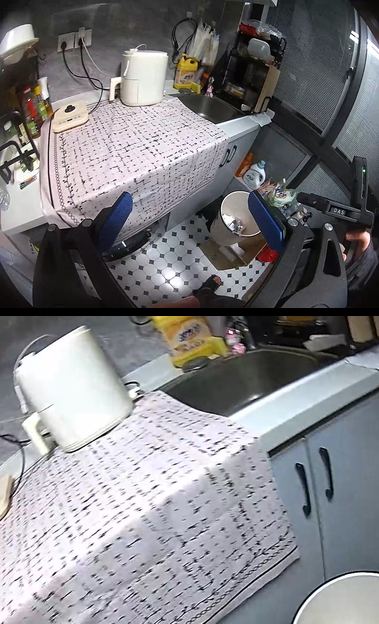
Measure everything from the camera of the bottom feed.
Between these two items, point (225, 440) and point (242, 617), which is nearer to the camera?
point (225, 440)

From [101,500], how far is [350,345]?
57.8 cm

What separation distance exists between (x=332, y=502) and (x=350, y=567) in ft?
1.033

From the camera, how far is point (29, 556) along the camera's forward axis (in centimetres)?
47.5

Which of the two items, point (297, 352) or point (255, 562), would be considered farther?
point (297, 352)

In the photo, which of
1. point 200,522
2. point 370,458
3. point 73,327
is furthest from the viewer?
point 73,327

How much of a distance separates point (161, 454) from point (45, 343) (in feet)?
1.767

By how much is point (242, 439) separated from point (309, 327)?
0.408m

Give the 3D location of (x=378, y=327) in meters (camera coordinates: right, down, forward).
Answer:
(0.385, -0.338, 0.543)

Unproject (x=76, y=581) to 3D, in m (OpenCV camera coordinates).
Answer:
(-0.168, 0.155, 0.419)

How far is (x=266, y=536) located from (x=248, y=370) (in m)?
0.523

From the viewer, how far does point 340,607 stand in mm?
506

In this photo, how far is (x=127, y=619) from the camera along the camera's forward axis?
0.480 meters

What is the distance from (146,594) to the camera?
1.584ft

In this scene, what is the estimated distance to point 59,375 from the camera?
2.074 ft

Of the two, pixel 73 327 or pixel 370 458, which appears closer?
pixel 370 458

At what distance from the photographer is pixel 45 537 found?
50.0 cm

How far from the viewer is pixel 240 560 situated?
1.801ft

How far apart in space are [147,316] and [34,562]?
75.0 cm

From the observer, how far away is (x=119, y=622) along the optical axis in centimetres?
47.5

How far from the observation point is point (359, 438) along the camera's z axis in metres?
0.595

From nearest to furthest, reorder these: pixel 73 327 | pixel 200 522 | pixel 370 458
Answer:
pixel 200 522
pixel 370 458
pixel 73 327

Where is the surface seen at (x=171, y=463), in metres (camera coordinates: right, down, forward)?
(-0.027, -0.011, 0.501)
